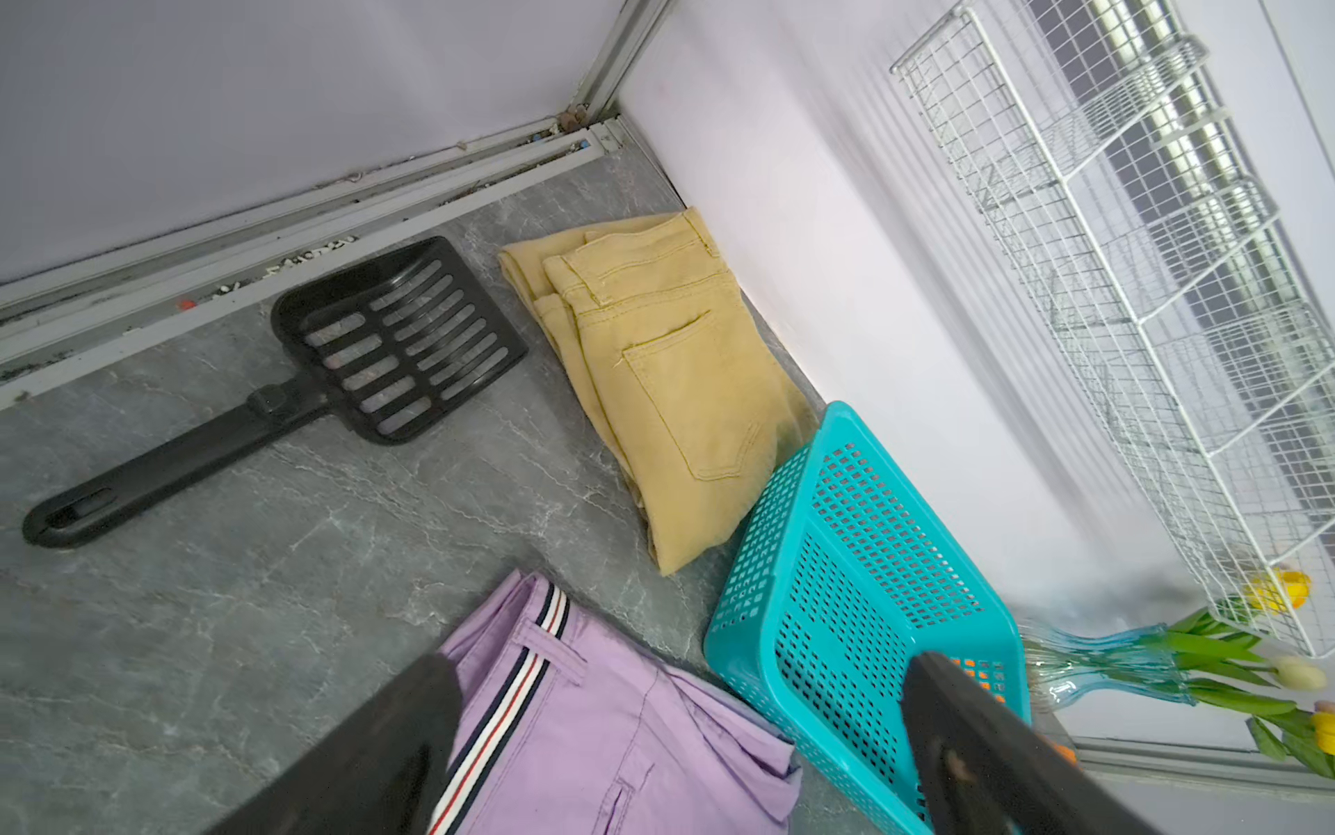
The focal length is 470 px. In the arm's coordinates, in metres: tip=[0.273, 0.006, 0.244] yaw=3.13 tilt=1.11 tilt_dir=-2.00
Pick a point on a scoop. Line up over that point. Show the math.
Scoop: pixel (391, 340)
Going straight down, the gripper lands at: (401, 676)
Offset right in the image ≈ -0.051 m
Offset up in the image ≈ 0.181 m
Image right, in the arm's axes = (cos(yaw), sin(yaw)) = (cos(3.13), sin(3.13)) = (-1.000, 0.012)
Image up, in the arm's axes = (-sin(yaw), cos(yaw)) = (-0.012, -1.000)
Move = offset right × image right + offset up × image up = -0.051 × (-1.000, 0.012) + 0.181 × (-0.012, -1.000) = (0.049, -0.182) m
Goal = tip + move = (0.273, 0.006) + (0.049, -0.182) = (0.322, -0.176) m
Length of the move = √(0.049² + (-0.182)²) = 0.188 m
Lined up already (within 0.02 m)? 0.188 ≥ 0.02, so no
